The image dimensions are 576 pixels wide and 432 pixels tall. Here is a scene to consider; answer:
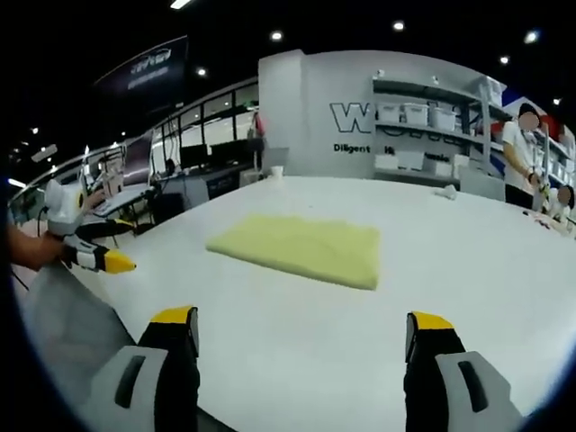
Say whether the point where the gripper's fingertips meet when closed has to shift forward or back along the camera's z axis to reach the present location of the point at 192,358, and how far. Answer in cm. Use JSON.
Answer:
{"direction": "back", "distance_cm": 6.4}

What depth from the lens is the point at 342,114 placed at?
7.809 ft

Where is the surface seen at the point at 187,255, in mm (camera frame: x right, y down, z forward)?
(-250, 67, 371)

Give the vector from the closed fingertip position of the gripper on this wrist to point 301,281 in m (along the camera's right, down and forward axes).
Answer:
(-0.008, 0.033, 0.163)

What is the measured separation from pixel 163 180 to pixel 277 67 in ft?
8.03

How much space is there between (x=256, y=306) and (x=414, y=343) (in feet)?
0.71

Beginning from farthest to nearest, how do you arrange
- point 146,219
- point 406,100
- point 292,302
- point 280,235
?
point 146,219, point 406,100, point 280,235, point 292,302

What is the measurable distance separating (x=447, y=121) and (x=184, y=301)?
253.0cm

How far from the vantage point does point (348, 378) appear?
0.14 m

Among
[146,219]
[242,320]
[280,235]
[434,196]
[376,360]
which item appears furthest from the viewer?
[146,219]

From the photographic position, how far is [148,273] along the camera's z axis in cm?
30.0

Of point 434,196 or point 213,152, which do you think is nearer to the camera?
point 434,196

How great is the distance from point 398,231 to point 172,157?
5903mm

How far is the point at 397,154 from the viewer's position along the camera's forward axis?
2008mm

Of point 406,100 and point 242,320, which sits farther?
point 406,100

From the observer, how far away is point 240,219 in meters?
0.55

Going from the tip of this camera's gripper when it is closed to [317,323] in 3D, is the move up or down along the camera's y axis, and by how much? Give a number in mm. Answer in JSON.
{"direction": "down", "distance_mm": 66}

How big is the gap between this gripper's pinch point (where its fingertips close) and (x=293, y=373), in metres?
0.10

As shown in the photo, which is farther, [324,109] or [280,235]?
[324,109]

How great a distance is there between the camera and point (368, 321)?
0.21m

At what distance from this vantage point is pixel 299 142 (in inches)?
99.57

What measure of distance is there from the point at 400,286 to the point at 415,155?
233.2cm

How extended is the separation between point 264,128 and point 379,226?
2683 millimetres

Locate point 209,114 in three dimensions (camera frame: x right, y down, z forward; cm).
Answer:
(-210.3, -258.4, 353.6)

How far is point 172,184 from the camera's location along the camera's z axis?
7.313 ft

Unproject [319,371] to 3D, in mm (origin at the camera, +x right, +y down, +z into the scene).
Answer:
(20, 147, 150)

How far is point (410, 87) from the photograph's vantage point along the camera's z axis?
1559 mm
